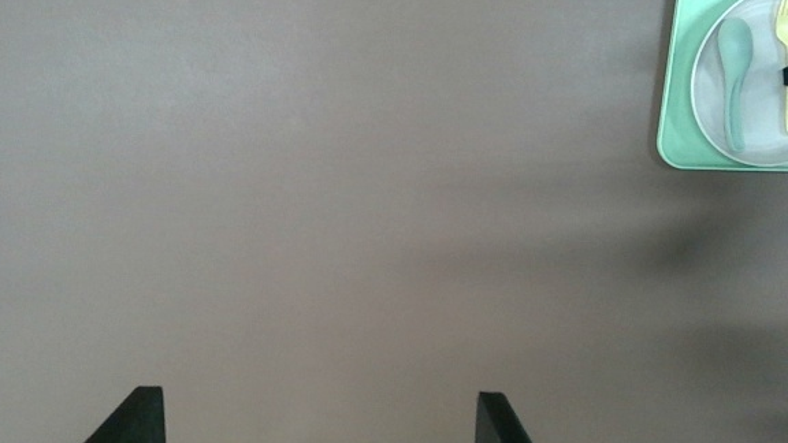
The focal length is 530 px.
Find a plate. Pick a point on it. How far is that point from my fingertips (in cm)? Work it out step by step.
Where the fingertips would meet: pixel (321, 422), depth ≈ 16.4 cm
Plate: pixel (706, 93), depth ≈ 60.7 cm
Ahead = object depth - fingertip depth = 60.7 - 16.4 = 44.3 cm
Right of the fingertips ≈ 41.7 cm
Down from the fingertips ≈ -21.1 cm
Straight-line distance = sqrt(ahead^2 + right^2 + down^2) = sqrt(44.3^2 + 41.7^2 + (-21.1)^2) = 64.4 cm
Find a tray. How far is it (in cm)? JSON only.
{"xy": [676, 52], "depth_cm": 60.4}
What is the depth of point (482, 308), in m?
0.665
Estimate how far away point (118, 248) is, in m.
0.650
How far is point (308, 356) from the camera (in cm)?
67.9
